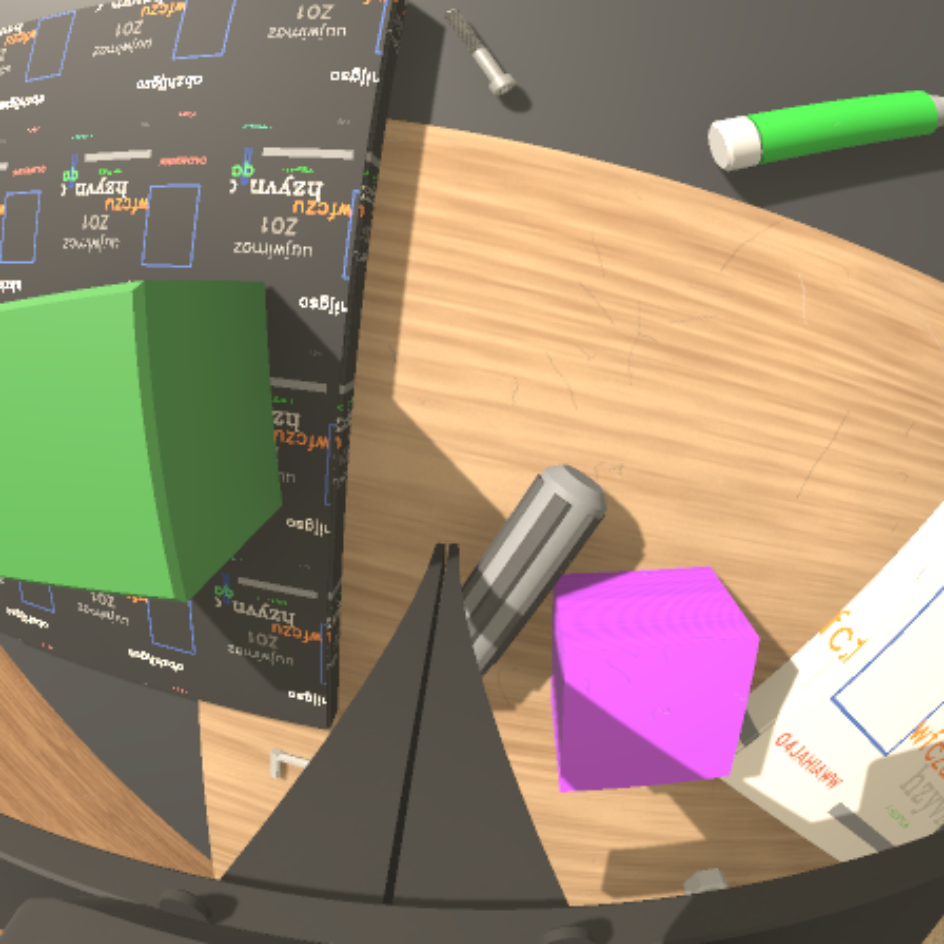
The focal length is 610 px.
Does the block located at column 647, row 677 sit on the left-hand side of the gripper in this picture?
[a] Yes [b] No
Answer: [b]
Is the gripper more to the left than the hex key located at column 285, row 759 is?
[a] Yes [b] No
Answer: [b]
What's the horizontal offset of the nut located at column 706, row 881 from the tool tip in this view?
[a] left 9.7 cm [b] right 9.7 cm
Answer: [b]
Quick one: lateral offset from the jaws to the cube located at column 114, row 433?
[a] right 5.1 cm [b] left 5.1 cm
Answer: [b]
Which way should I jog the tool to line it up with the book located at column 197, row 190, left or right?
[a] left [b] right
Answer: [a]
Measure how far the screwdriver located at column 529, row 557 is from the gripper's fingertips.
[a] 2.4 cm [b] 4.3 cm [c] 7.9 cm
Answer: [a]
